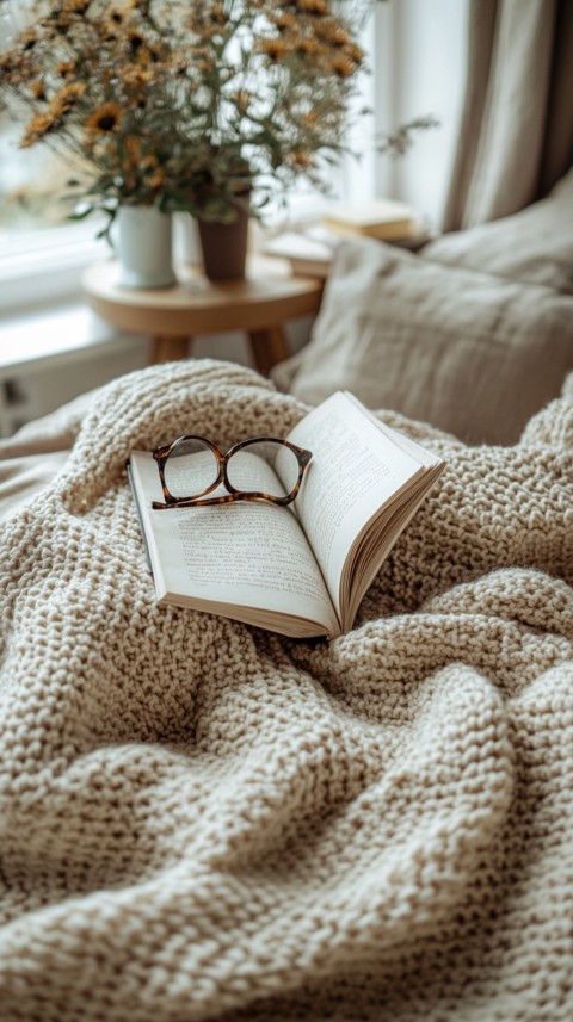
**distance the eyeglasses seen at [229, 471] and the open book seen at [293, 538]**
approx. 11 centimeters

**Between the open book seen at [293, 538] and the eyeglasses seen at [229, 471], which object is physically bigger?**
the open book

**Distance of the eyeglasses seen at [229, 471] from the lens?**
approx. 125 centimeters

